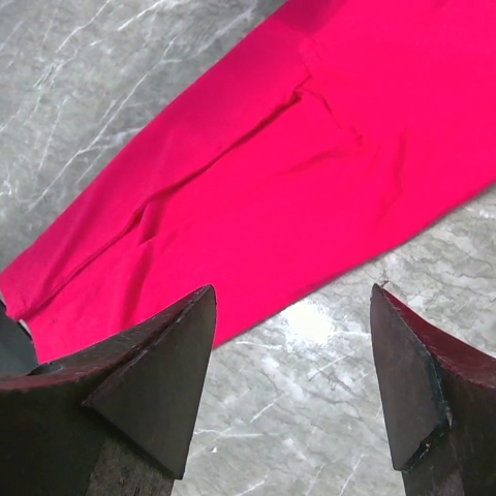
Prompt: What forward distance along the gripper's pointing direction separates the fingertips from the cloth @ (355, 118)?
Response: 219 mm more.

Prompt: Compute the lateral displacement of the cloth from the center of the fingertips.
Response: For the cloth: 46 mm to the right.

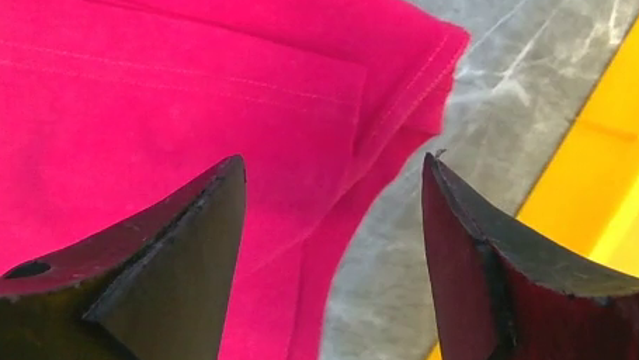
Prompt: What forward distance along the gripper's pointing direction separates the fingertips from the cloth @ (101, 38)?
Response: 56 mm more.

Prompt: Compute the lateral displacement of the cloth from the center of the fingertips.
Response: For the cloth: 81 mm to the left.

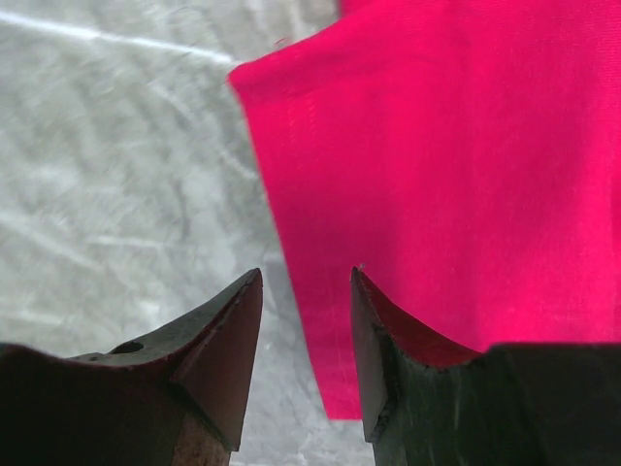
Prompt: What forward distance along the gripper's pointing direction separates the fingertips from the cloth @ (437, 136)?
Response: 29 mm more.

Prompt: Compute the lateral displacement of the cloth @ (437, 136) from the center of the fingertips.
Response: For the cloth @ (437, 136): 46 mm to the right.

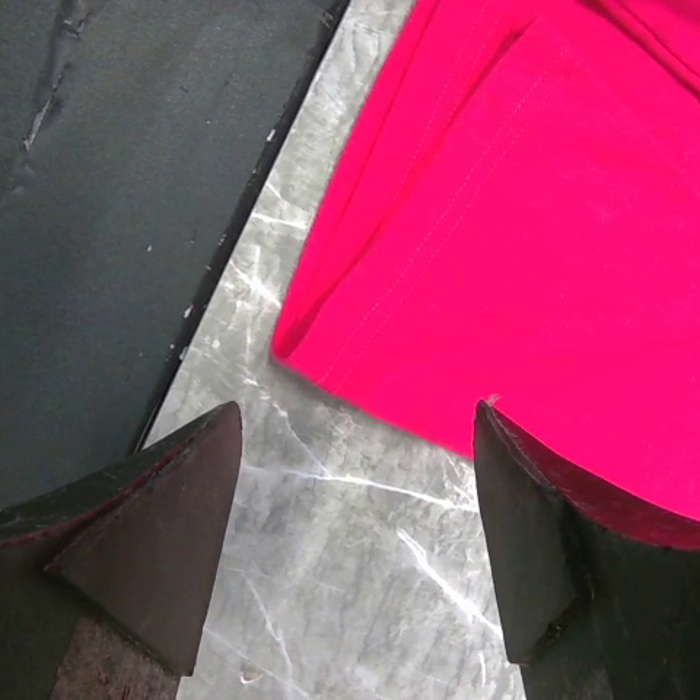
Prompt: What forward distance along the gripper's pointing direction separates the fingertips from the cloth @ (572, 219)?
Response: 97 mm more.

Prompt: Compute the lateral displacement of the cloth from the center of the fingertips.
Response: For the cloth: 80 mm to the right.

